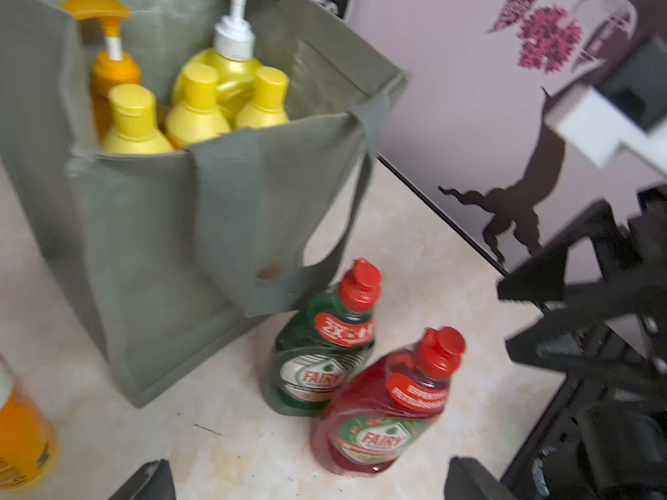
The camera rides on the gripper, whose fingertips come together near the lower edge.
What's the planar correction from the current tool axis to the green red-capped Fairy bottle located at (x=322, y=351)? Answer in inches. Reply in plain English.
To line the gripper up with the green red-capped Fairy bottle located at (x=322, y=351) in its own frame, it should move 0.5 inches to the right and 4.2 inches down.
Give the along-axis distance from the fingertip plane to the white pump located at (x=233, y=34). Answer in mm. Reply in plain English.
In the gripper's forward direction, the gap from the tips to the white pump located at (x=233, y=34) measures 341 millimeters.
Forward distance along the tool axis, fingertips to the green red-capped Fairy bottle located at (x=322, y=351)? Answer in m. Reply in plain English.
Only counting the approach direction, the green red-capped Fairy bottle located at (x=322, y=351) is forward of the fingertip plane by 0.185 meters.
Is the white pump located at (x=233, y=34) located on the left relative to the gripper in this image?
Yep.
